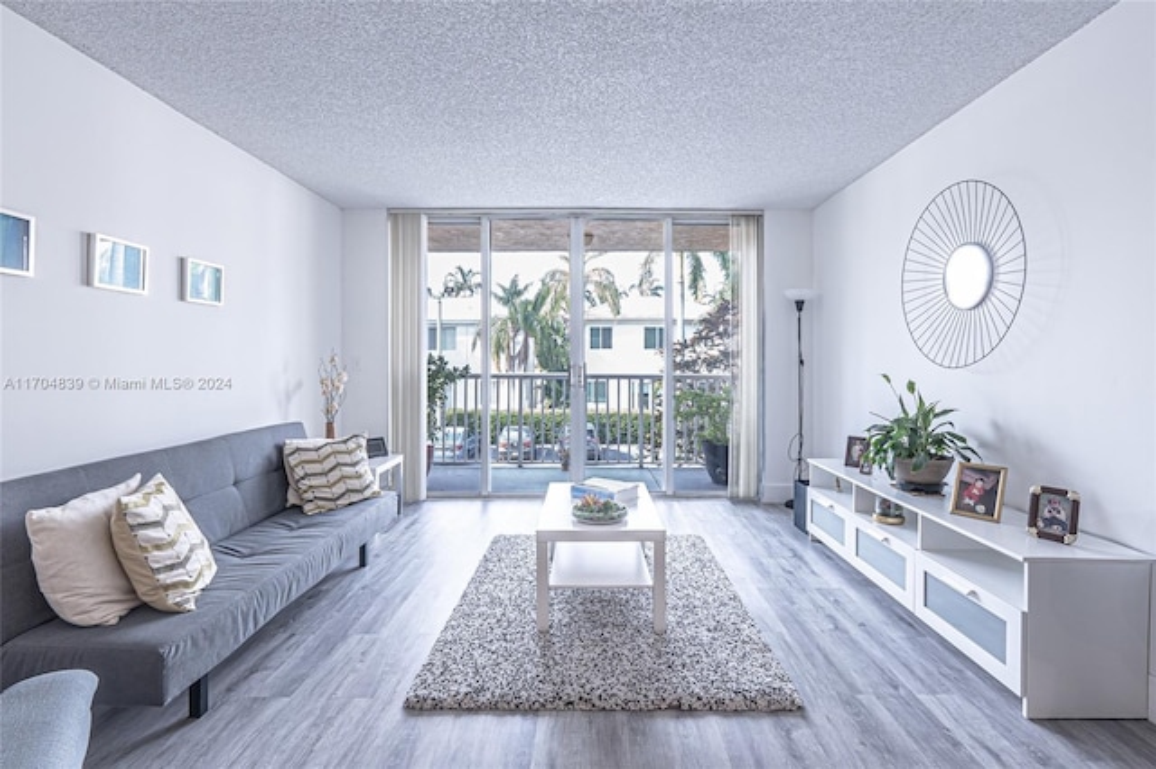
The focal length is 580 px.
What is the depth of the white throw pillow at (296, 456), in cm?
337.1
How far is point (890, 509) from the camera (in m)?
3.080
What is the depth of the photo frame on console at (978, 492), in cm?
249.6
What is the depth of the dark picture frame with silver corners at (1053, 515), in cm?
215.8
